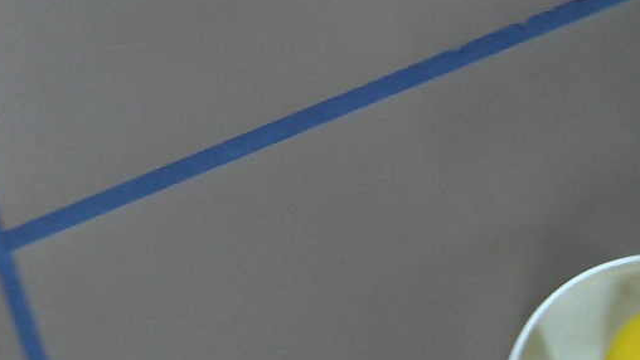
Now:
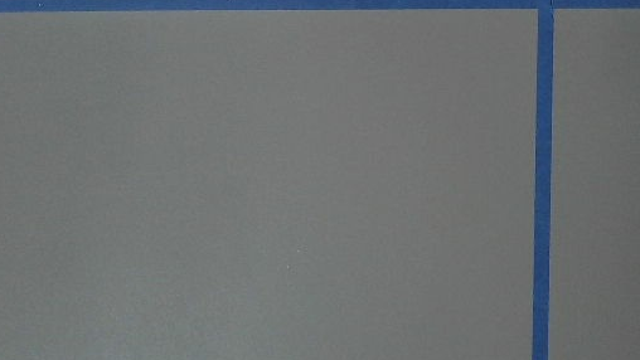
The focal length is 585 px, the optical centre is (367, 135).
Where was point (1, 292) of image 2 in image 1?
out of view
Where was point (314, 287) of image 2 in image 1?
out of view
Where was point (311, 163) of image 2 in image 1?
out of view
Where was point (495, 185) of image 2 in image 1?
out of view
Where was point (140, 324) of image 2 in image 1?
out of view
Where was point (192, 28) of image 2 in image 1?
out of view
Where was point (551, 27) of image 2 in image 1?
[18, 273]
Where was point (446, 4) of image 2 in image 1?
out of view
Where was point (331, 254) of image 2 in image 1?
out of view
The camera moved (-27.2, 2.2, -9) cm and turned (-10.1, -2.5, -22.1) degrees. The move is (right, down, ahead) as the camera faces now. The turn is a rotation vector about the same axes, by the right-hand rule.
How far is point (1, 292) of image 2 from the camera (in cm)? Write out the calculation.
Same point in image 1: out of view, so can't triangulate
Estimated depth ≈ 41.2 cm
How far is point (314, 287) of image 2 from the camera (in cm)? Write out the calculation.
Same point in image 1: out of view, so can't triangulate
Estimated depth ≈ 39.1 cm
